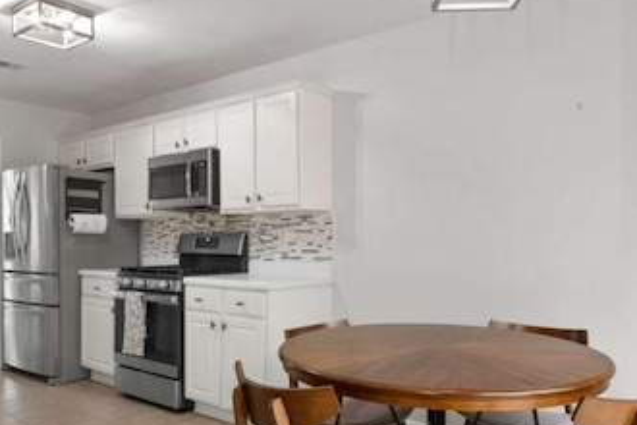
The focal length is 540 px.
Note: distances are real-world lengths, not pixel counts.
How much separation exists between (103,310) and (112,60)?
193 centimetres

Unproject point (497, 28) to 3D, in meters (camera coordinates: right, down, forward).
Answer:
(0.97, -0.99, 3.02)

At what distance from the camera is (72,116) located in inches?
212

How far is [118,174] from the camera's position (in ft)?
15.2

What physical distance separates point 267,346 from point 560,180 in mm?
1876

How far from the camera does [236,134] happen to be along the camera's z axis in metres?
3.79

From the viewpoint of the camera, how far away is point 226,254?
416 cm

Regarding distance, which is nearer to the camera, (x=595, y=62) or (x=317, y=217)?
(x=595, y=62)

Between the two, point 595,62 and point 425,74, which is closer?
point 595,62

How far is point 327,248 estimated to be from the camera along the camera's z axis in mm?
3656

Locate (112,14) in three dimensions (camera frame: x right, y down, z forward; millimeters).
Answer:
(-1180, -1124, 3133)

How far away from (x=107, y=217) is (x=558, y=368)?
4.12m

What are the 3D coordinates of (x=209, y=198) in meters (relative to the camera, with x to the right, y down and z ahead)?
(-0.78, -0.10, 3.85)

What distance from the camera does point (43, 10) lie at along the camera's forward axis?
284 cm

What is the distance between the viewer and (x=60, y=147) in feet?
17.2

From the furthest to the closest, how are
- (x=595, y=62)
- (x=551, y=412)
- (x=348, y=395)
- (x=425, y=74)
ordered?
(x=425, y=74) → (x=595, y=62) → (x=551, y=412) → (x=348, y=395)

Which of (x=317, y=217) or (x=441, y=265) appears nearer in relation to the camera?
(x=441, y=265)

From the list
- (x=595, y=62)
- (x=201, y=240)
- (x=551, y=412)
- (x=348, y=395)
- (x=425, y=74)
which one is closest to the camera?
(x=348, y=395)

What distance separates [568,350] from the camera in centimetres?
187

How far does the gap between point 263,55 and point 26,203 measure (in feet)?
8.02

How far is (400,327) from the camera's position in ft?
7.71

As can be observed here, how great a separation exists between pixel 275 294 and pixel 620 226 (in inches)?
74.2

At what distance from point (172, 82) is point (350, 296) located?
236 centimetres
